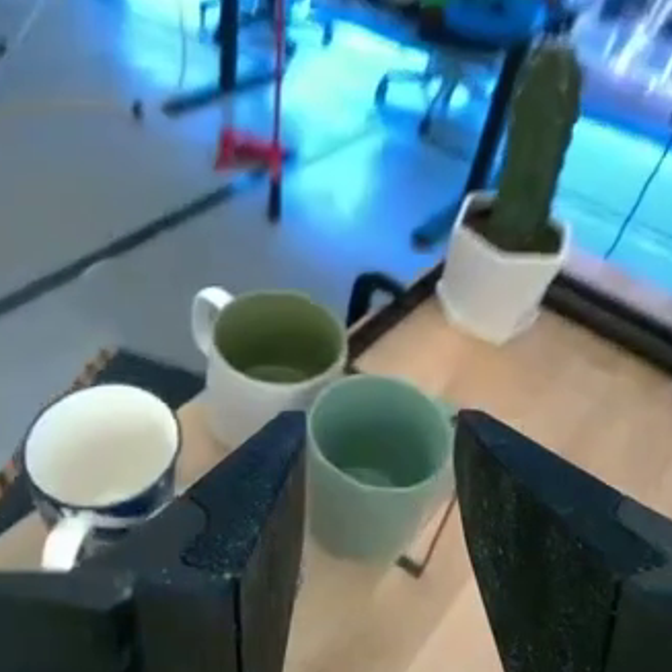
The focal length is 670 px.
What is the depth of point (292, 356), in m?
0.518
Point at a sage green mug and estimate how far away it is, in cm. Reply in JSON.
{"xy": [381, 434], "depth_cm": 45.7}
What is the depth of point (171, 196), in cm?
266.6
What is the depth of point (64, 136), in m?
2.925
